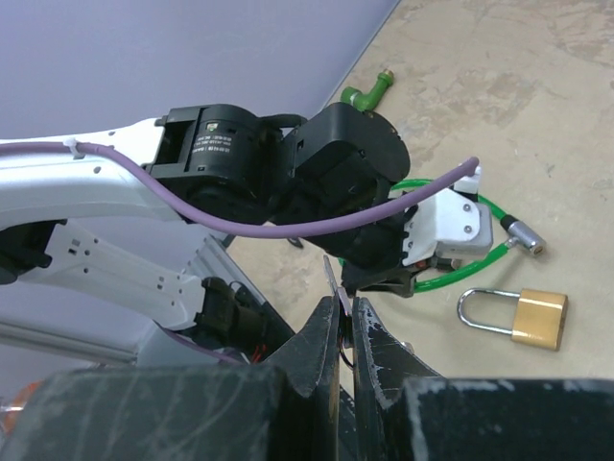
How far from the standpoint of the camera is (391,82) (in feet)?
2.366

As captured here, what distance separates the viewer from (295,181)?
288mm

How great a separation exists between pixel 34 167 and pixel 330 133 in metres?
0.215

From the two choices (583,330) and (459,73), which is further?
(459,73)

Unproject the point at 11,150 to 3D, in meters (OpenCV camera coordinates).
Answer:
(-0.215, -0.059, 0.329)

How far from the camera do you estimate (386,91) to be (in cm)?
72.7

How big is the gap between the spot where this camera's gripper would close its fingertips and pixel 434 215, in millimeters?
191

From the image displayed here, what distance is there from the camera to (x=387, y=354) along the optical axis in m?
0.087

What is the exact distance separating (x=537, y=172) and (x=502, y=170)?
45 millimetres

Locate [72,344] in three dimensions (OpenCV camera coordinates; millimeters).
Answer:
(-429, 210, 811)

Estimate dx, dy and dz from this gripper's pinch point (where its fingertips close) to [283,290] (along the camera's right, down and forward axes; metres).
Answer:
(-0.051, 0.070, 0.541)

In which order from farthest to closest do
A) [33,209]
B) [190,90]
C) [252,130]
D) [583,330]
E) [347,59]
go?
[347,59]
[190,90]
[583,330]
[33,209]
[252,130]

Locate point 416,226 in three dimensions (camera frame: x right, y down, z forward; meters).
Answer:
(0.091, -0.004, 0.336)

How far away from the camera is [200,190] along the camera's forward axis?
28.3 cm

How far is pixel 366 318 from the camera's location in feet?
0.374

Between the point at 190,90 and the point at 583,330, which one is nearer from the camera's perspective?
the point at 583,330

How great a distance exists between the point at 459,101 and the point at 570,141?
0.188m

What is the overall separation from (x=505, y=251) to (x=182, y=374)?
48.4 cm

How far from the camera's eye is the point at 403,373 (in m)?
0.077

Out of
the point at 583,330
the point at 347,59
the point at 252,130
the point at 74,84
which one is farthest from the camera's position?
the point at 347,59

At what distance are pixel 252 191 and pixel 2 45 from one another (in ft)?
1.823

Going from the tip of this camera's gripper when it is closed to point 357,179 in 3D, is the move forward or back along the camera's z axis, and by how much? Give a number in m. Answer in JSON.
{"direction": "forward", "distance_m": 0.130}

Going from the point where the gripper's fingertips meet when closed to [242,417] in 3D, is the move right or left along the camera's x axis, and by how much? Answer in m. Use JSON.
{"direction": "left", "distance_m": 0.019}

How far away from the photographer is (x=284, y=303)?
0.674 meters

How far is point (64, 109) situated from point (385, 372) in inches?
29.55

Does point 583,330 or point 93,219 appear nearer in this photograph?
point 583,330

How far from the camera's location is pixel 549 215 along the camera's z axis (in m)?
0.445
